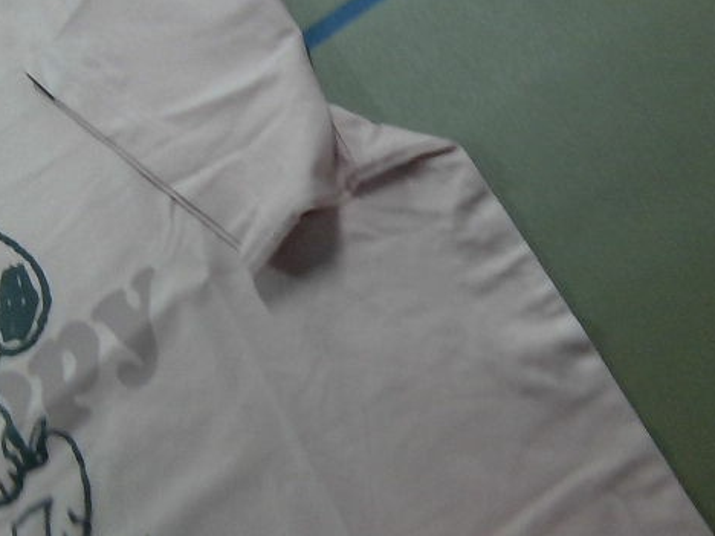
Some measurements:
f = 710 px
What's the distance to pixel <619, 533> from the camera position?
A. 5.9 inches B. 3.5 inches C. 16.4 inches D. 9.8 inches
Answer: D
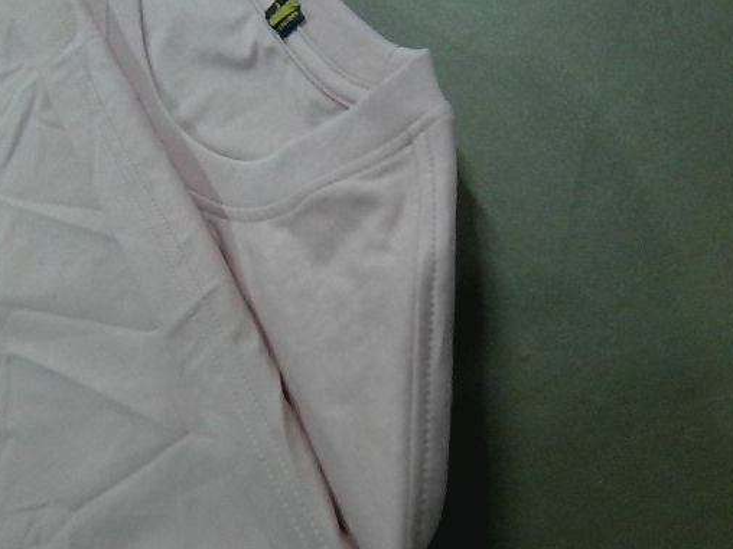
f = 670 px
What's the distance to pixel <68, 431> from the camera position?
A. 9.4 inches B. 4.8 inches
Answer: A
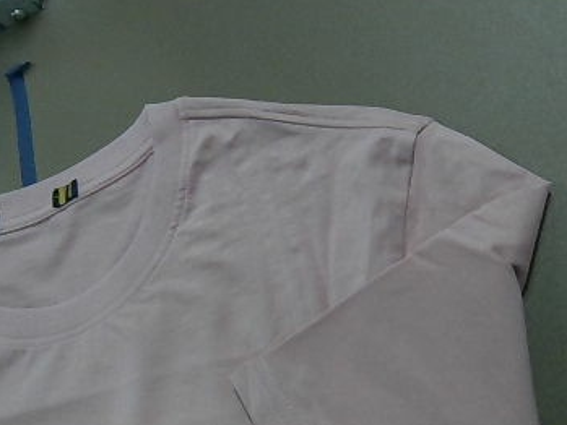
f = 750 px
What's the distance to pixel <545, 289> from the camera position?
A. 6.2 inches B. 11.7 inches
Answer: B
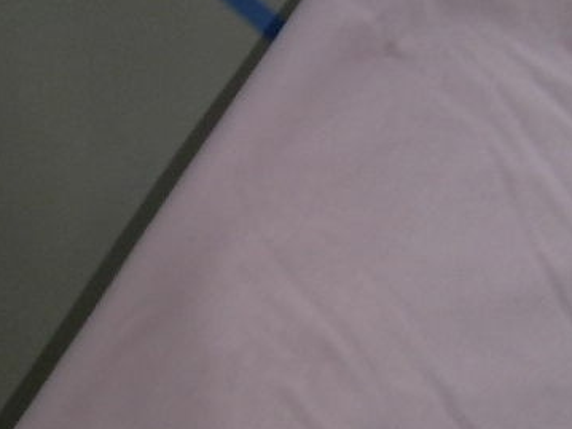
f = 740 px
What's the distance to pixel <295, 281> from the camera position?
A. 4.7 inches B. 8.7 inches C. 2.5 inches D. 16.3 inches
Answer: B
